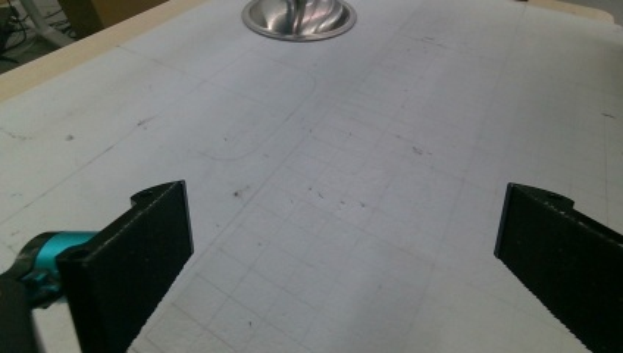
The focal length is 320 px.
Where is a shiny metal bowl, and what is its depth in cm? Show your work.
Location: (287, 19)
Edge pixels: (244, 20), (354, 20)
Apparent size = 354 - 244 = 110 px
Real size ≈ 14.0 cm
Depth = focal length · real size / apparent size = 320 · 14.0 / 110 = 40.7 cm
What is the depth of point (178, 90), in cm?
30.7
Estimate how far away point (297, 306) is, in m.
0.179
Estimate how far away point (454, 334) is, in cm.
17.1
